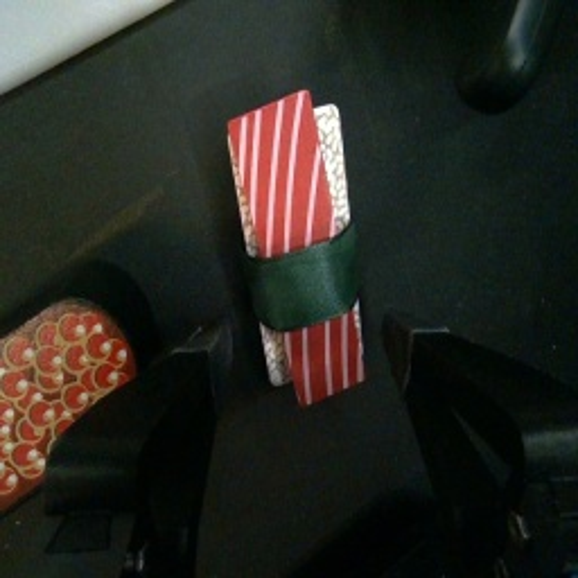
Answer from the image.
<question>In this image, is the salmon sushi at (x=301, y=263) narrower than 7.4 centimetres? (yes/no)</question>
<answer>Yes</answer>
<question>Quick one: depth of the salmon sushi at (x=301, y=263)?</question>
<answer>I'd say 4.3 inches.</answer>
